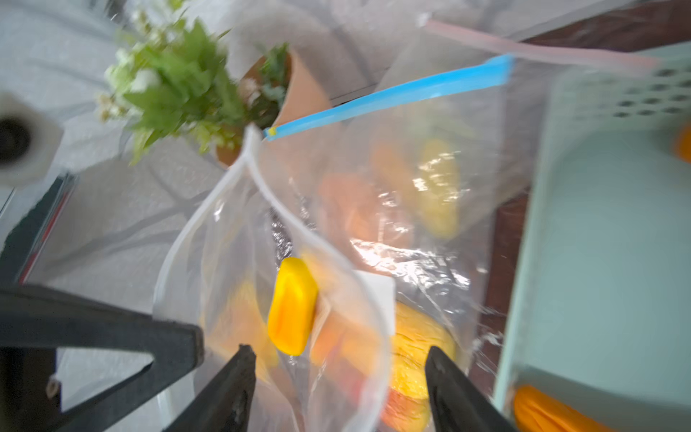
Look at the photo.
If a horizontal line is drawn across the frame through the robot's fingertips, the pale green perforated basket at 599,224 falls above it.
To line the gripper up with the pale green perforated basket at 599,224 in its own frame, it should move 0.254 m to the right and 0.023 m down.
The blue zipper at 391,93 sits 0.174 m from the camera.
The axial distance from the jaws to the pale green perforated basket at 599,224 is 0.148 m.
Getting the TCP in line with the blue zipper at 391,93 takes 0.037 m to the right and 0.084 m up.
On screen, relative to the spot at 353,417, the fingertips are higher.
